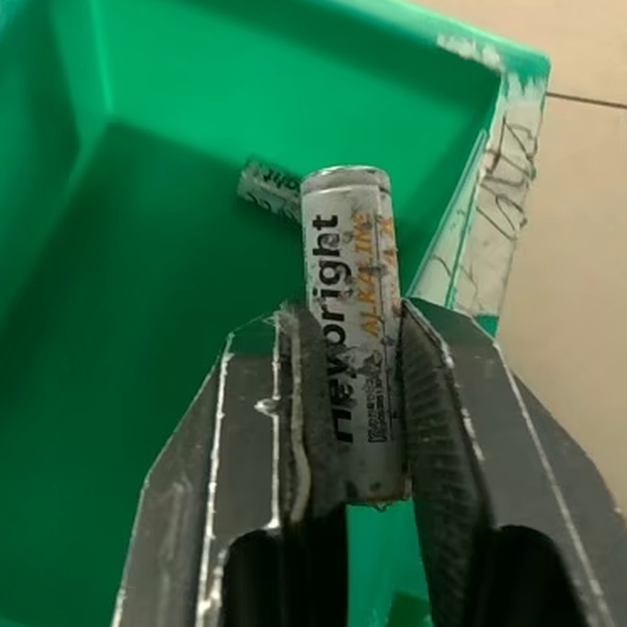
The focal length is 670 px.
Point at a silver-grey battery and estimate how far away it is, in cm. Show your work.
Location: (348, 227)
Edge pixels: (344, 166), (368, 502)
Span in the image = √((368 − 344)² + (502 − 166)²) = 337 px
Actual span ≈ 4.6 cm
Depth = focal length × actual span ÷ span in the image = 670 × 4.6 ÷ 337 = 9.1 cm
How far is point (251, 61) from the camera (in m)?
0.17
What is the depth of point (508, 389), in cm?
6.9
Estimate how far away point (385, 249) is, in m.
0.09
